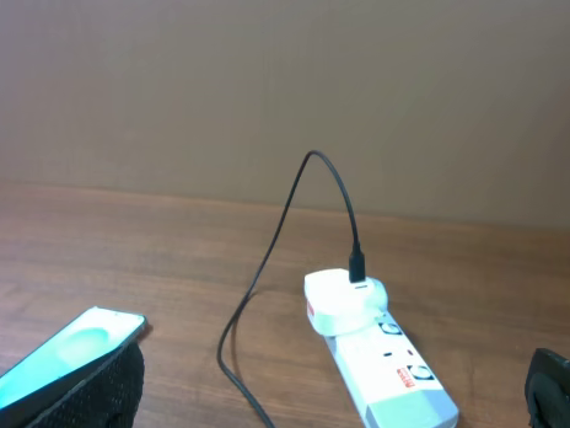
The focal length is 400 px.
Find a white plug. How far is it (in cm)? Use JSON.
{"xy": [345, 305], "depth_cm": 33.8}
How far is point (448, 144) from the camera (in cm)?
58.9
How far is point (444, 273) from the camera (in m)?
0.491
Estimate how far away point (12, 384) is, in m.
0.308
